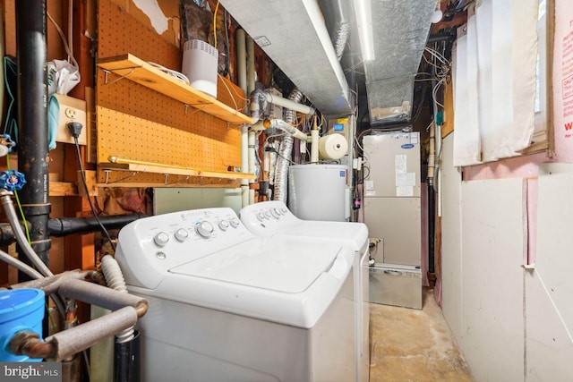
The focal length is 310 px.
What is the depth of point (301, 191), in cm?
255.7
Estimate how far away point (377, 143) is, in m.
3.39
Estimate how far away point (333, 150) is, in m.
3.03
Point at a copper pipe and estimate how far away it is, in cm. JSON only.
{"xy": [86, 329], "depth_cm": 72.5}
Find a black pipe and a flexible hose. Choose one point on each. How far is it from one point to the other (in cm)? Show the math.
Black pipe: pixel (89, 224), depth ≈ 119.4 cm
Flexible hose: pixel (286, 152), depth ≈ 259.0 cm
Difference across the image ≈ 87.3 cm
Depth difference = 259.0 - 119.4 = 139.6 cm
Straight-line distance = √(difference across the image² + depth difference²) = √(87.3² + 139.6²) = 164.6 cm
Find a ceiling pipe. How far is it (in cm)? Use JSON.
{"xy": [244, 127], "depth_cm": 212.7}
